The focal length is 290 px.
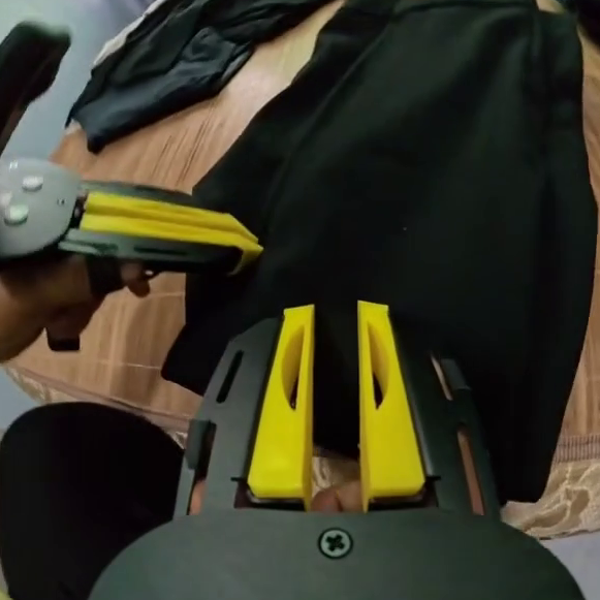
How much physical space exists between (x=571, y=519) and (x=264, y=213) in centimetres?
29.2

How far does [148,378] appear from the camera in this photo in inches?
9.88

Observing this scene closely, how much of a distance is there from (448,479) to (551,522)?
153 mm

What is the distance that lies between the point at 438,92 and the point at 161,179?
336 mm

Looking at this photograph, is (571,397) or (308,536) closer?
(308,536)

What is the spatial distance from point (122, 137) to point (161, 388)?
55.8 centimetres

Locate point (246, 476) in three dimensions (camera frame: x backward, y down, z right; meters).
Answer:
(-0.062, 0.042, -0.014)

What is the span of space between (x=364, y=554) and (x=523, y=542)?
3.3 cm

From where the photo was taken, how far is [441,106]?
0.17 metres

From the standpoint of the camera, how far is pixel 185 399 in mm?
223

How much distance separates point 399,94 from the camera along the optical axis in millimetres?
180

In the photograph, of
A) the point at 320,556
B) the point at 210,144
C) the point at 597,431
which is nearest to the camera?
the point at 320,556

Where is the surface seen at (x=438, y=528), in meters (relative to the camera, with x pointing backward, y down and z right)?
(-0.039, 0.043, 0.025)

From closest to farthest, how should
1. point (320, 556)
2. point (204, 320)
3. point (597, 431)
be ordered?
1. point (320, 556)
2. point (597, 431)
3. point (204, 320)

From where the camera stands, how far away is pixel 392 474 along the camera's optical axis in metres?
0.06

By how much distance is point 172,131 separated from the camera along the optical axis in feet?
1.30

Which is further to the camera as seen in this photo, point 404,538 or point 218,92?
point 218,92

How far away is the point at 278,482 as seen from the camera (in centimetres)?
5.9

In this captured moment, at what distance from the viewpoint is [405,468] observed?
58 millimetres

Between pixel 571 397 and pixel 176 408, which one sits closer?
pixel 571 397

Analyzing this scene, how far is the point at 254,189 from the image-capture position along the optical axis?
209 millimetres

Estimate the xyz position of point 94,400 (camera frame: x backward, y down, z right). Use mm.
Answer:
(-288, 110, -249)

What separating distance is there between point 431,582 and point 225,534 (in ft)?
0.13
